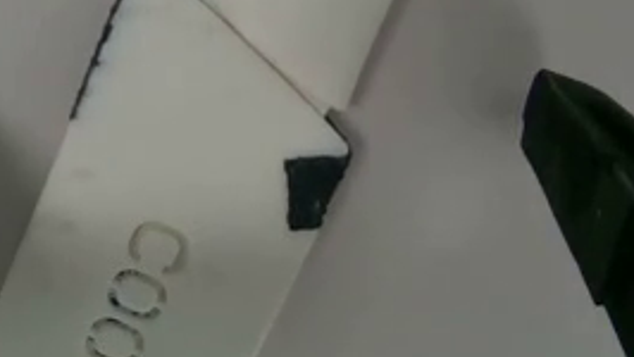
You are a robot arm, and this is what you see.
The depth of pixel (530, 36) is 122 millimeters.
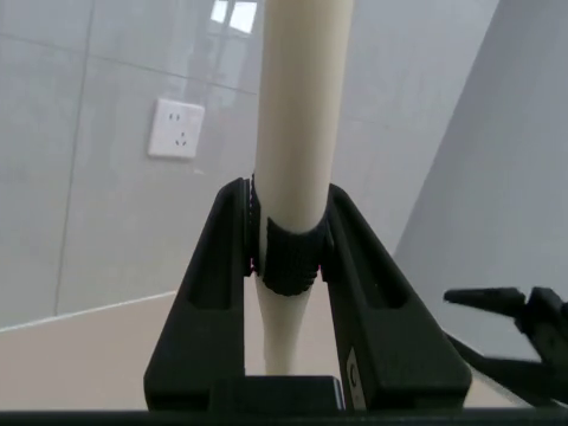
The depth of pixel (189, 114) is 615 millimeters.
